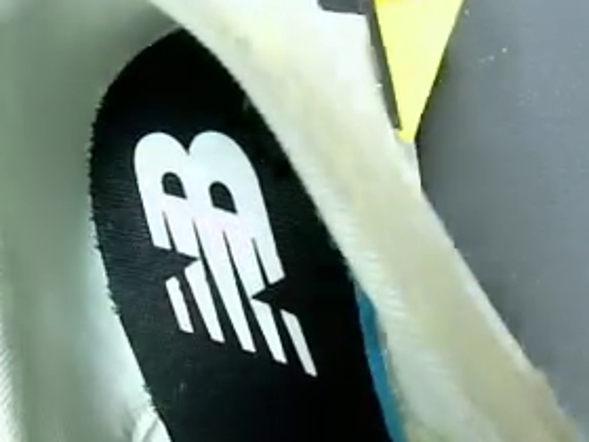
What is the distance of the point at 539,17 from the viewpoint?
0.347 feet

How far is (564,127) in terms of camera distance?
0.104 metres

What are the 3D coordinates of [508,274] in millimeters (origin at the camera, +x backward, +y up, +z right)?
(-108, -13, 56)

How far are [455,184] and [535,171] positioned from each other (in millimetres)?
22

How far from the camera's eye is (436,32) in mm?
83

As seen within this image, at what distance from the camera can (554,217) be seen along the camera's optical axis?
10.4 cm

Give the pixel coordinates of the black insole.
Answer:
[221,276]

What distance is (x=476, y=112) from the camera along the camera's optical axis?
0.111 meters

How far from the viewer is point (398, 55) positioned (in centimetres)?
8.8

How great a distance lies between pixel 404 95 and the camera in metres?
0.092

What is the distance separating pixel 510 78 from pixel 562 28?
25 millimetres

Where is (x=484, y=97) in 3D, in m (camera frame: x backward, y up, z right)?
(-0.110, 0.035, 0.049)

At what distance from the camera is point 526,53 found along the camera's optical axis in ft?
0.350

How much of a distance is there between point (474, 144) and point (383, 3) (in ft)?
0.160
